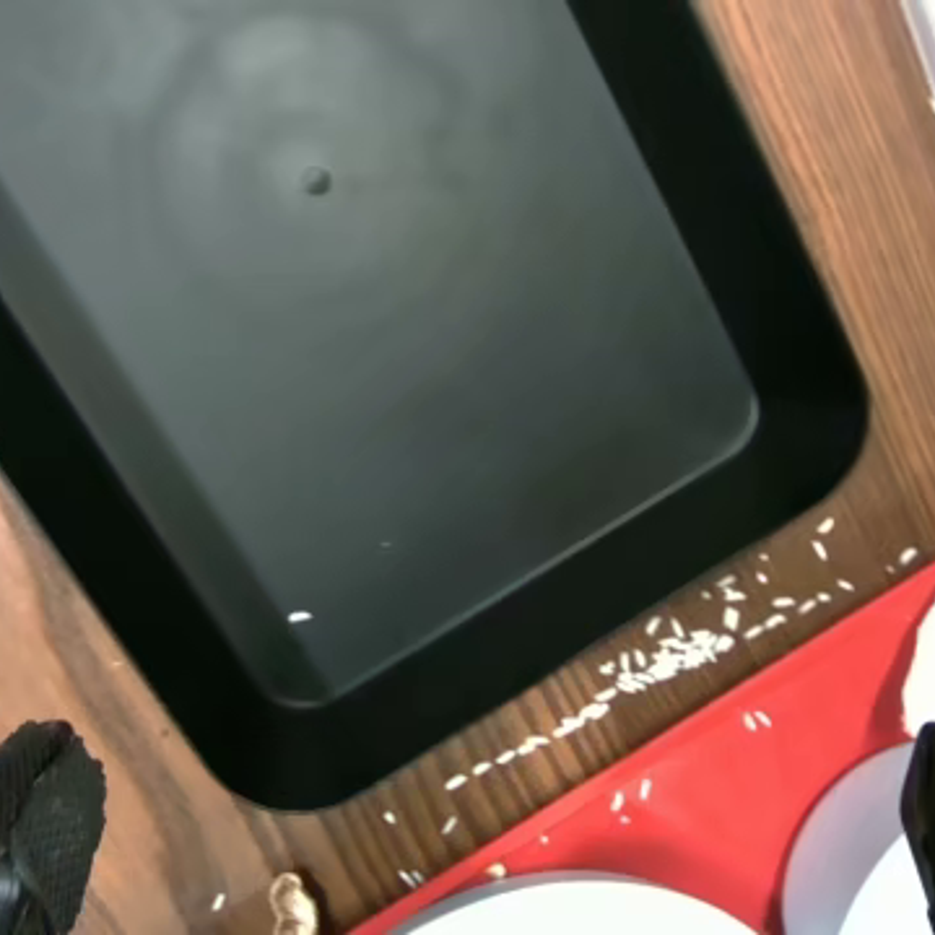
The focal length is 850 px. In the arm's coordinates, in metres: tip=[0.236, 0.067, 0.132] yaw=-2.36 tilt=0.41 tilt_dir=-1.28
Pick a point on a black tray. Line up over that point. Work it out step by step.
Black tray: at (383, 346)
Spot straight below the gripper: (393, 541)
Gap right in the picture ≈ -0.003 m
Gap up in the picture ≈ 0.054 m
Picture right, in the arm's axes = (cos(yaw), sin(yaw)) = (cos(-2.36), sin(-2.36)) = (-0.710, -0.704)
Picture up, in the arm's axes = (-sin(yaw), cos(yaw)) = (0.704, -0.710)
Move = gap right × picture right + gap up × picture up = -0.003 × (-0.710, -0.704) + 0.054 × (0.704, -0.710) = (0.040, -0.036) m
New position = tip + move = (0.236, 0.067) + (0.040, -0.036) = (0.276, 0.031) m
Length of the move = √(0.040² + (-0.036)²) = 0.054 m
Lined up to begin with (within 0.02 m)? 0.054 ≥ 0.02, so no
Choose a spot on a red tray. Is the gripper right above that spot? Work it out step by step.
Red tray: at (741, 780)
Spot straight below the gripper: (393, 541)
Gap right in the picture ≈ 0.109 m
Gap up in the picture ≈ -0.079 m
Picture right, in the arm's axes = (cos(yaw), sin(yaw)) = (cos(-2.36), sin(-2.36)) = (-0.710, -0.704)
Picture up, in the arm's axes = (-sin(yaw), cos(yaw)) = (0.704, -0.710)
Move = gap right × picture right + gap up × picture up = 0.109 × (-0.710, -0.704) + (-0.079) × (0.704, -0.710) = (-0.133, -0.021) m
New position = tip + move = (0.236, 0.067) + (-0.133, -0.021) = (0.103, 0.046) m
Length of the move = √((-0.133)² + (-0.021)²) = 0.135 m
Lined up (within 0.02 m)? 0.135 ≥ 0.02, so no
